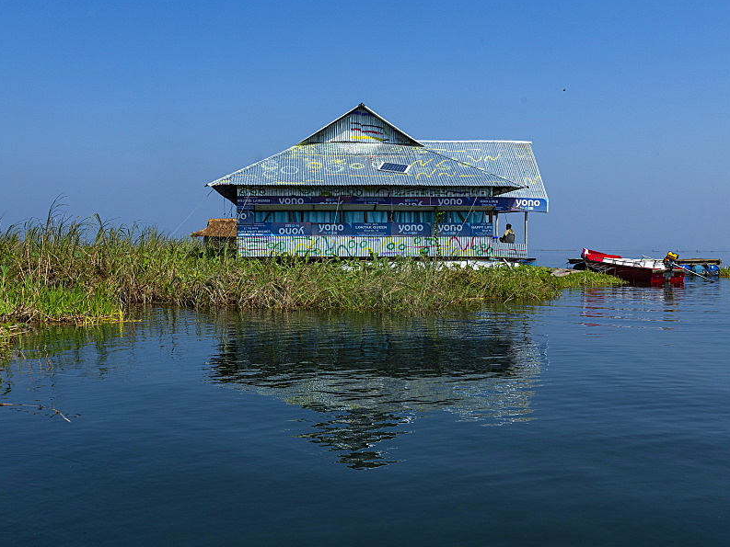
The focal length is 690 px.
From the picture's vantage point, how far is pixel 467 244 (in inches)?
1259

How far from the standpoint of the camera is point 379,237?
31.7 m

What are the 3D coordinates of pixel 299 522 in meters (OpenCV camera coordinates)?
(-0.49, 1.85, 5.10)

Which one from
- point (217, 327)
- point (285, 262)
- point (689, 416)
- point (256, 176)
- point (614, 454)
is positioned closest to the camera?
point (614, 454)

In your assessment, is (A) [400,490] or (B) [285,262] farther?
(B) [285,262]

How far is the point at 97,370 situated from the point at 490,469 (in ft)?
23.2

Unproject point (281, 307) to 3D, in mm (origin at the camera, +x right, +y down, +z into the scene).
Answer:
(-2474, 1001, 20199)

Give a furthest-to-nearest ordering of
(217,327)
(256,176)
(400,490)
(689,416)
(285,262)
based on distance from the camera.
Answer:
1. (256,176)
2. (285,262)
3. (217,327)
4. (689,416)
5. (400,490)

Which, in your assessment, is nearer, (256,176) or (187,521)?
(187,521)

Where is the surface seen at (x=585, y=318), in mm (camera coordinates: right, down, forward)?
(6332, 1295, 20088)

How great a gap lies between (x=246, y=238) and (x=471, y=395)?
76.5 ft

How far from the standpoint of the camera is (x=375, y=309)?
20291mm

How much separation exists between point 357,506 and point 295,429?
2319 mm

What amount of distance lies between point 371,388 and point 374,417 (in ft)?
5.54

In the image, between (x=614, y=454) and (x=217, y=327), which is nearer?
(x=614, y=454)

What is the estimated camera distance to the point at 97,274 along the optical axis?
1830 centimetres

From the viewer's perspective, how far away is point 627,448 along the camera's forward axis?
7.06 metres

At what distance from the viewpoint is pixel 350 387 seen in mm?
9903

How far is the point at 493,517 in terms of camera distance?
17.2 ft

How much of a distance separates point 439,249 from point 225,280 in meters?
13.8

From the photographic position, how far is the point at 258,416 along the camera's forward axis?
820 centimetres

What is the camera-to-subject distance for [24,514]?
16.9ft

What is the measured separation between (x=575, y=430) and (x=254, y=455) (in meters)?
3.56
